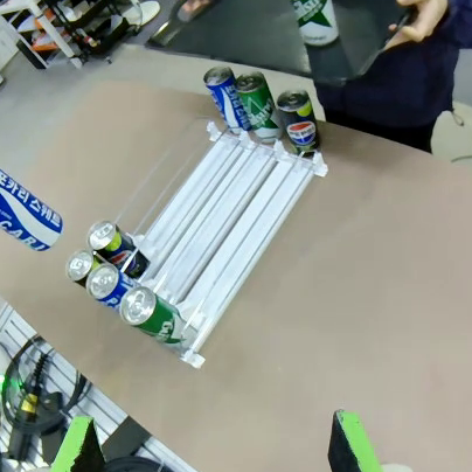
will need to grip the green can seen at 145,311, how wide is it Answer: 0.045m
